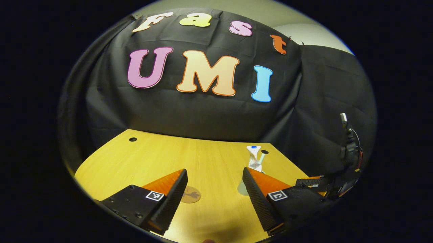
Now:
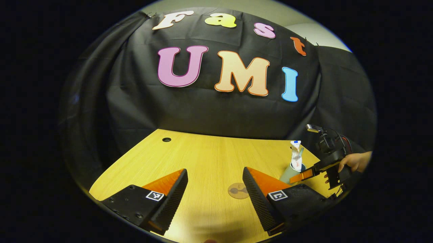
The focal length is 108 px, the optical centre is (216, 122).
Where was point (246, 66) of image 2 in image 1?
[211, 66]
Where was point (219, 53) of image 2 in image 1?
[184, 53]
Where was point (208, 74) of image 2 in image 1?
[171, 75]
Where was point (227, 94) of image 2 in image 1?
[190, 95]
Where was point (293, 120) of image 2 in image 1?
[266, 122]
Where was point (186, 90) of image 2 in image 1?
[151, 91]
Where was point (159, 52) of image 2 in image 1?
[131, 54]
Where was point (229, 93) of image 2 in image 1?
[192, 94]
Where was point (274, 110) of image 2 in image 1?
[243, 111]
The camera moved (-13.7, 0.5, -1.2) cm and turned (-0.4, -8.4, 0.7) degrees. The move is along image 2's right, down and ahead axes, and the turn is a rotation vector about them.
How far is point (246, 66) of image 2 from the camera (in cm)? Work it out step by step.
Same point in image 1: (211, 66)
Lens distortion: too large to triangulate
Depth by eye ≈ 57.8 cm
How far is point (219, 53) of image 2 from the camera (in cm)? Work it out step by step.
Same point in image 1: (184, 53)
Lens distortion: too large to triangulate
Depth by eye ≈ 53.3 cm
